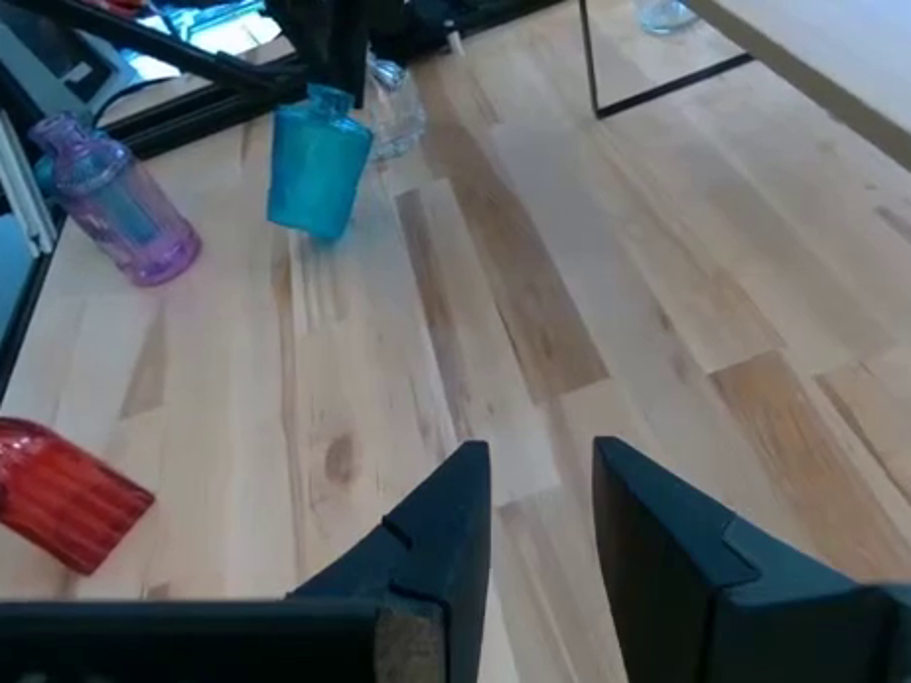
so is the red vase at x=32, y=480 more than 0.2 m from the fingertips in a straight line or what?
Yes.
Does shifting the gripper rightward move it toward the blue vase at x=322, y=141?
No.
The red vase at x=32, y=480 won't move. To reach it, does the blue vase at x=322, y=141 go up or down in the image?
Down.
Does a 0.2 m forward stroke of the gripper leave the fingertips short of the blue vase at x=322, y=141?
Yes.
